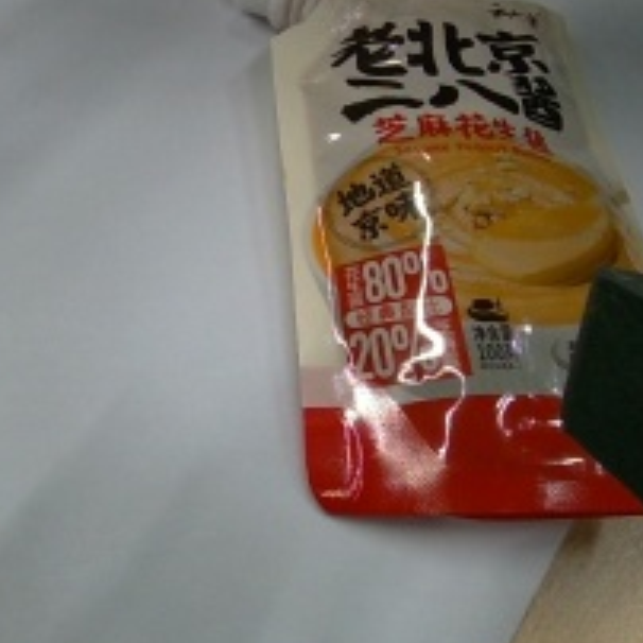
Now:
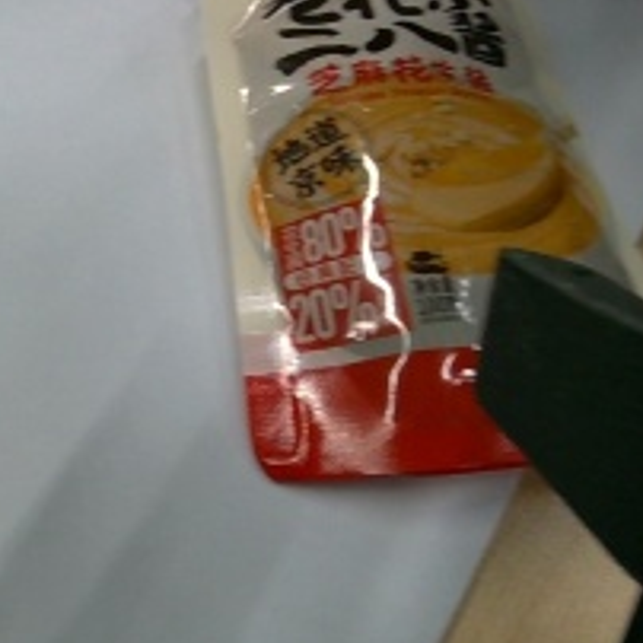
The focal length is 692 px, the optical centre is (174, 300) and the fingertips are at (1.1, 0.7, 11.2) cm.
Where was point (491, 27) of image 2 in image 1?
[549, 92]
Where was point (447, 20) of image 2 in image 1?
[507, 82]
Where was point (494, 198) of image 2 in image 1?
[552, 255]
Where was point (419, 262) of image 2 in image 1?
[480, 310]
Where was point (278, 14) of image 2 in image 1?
[346, 64]
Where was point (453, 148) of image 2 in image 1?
[513, 203]
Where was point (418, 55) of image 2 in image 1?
[481, 113]
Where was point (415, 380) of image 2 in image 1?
[472, 423]
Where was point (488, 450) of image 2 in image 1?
[541, 499]
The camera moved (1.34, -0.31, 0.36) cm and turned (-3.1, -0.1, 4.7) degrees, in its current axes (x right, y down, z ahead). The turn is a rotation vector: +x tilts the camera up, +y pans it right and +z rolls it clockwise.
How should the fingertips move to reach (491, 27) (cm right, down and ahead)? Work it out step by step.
Match in image 1: (549, 92)
Lens distortion: small
Corrected for the turn = (549, 92) rotated by (3.1, 0.1, -4.7) degrees = (538, 19)
Disparity in x = 538 - 491 = 47 px
Pixels from centre = 538 - 174 = 364 px
Depth = (focal length · move right - pixels from centre · move ahead) / disparity = (692 · 1.34 - 364 · 0.36) / 47 = (927.28 - 131.04) / 47 = 796.24 / 47 = 16.9 cm
Right of the camera = (x - centre x) · depth / focal length = (491 - 174) · 16.9 / 692 = 7.7 cm
Down from the camera = (y - centre y) · depth / focal length = (27 - 300) · 16.9 / 692 = -6.7 cm
Offset = (right, down, depth) - fingertips = (7.7, -6.7, 16.9) - (1.1, 0.7, 11.2) = (6.6, -7.4, 5.7) cm
Would closing now pinch that exact spot? no
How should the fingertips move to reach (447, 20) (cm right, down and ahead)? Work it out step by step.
Match in image 1: (507, 82)
Lens distortion: small
Corrected for the turn = (507, 82) rotated by (3.1, 0.1, -4.7) degrees = (494, 13)
Disparity in x = 494 - 447 = 47 px
Pixels from centre = 494 - 174 = 320 px
Depth = (focal length · move right - pixels from centre · move ahead) / disparity = (692 · 1.34 - 320 · 0.36) / 47 = (927.28 - 115.2) / 47 = 812.08 / 47 = 17.3 cm
Right of the camera = (x - centre x) · depth / focal length = (447 - 174) · 17.3 / 692 = 6.8 cm
Down from the camera = (y - centre y) · depth / focal length = (20 - 300) · 17.3 / 692 = -7.0 cm
Offset = (right, down, depth) - fingertips = (6.8, -7.0, 17.3) - (1.1, 0.7, 11.2) = (5.7, -7.7, 6.1) cm
Would closing now pinch that exact spot? no
